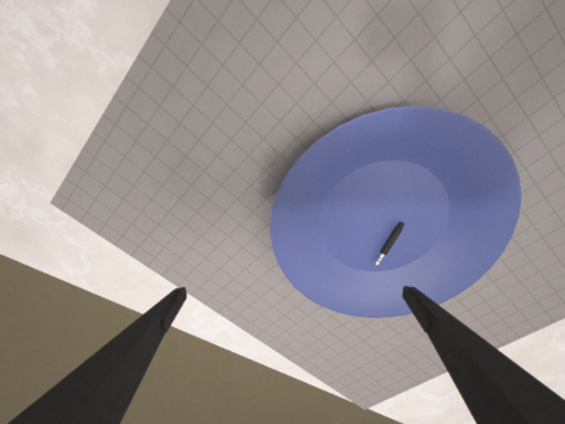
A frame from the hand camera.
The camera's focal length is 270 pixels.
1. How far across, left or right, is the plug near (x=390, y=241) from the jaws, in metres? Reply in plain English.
I need to move sideways to line up with the plug near (x=390, y=241), and the move is 0.089 metres right.
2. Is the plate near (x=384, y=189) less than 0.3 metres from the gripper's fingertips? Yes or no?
yes
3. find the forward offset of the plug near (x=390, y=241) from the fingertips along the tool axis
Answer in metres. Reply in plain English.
The forward offset of the plug near (x=390, y=241) from the gripper's fingertips along the tool axis is 0.109 metres.
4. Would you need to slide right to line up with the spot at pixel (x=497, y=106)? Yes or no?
yes
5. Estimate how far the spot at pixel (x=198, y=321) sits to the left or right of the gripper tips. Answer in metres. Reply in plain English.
Seen from the wrist camera, the spot at pixel (x=198, y=321) is offset from the fingertips by 0.109 metres left.
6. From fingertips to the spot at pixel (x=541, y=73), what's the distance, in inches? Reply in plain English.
The straight-line distance between the gripper tips and the spot at pixel (x=541, y=73) is 8.9 inches.
